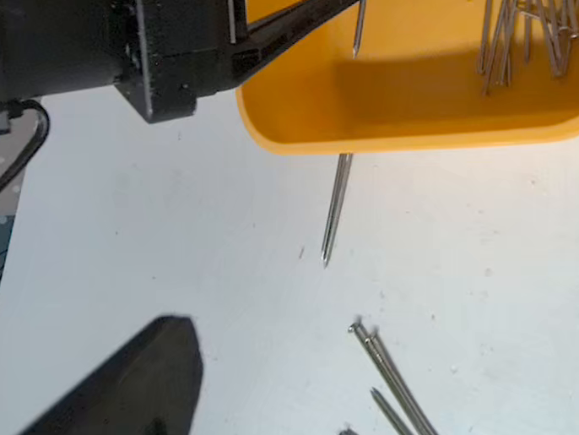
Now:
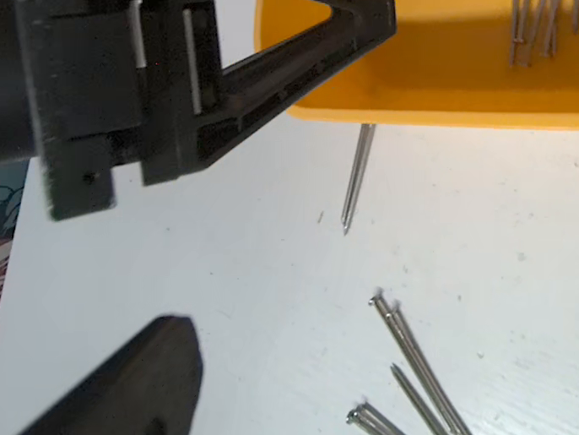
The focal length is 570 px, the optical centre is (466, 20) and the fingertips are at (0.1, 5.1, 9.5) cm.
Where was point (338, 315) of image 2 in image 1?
[320, 346]
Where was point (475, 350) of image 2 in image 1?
[448, 366]
